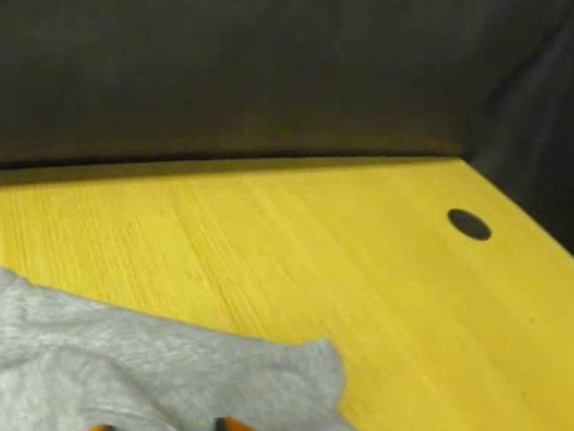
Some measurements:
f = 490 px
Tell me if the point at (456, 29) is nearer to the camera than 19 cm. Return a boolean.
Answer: false
